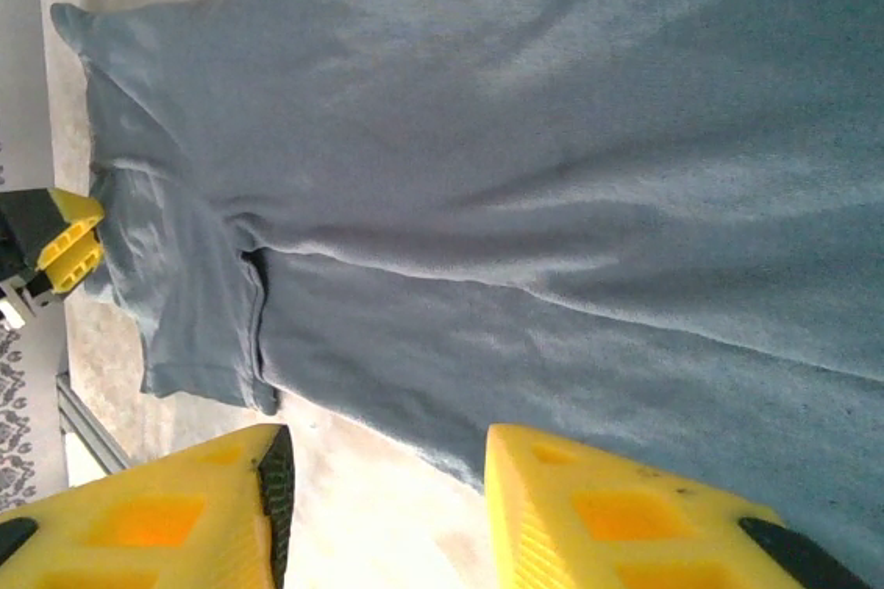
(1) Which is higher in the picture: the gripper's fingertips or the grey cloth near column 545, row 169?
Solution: the grey cloth near column 545, row 169
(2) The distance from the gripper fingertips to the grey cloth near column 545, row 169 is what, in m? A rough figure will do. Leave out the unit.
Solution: 0.14
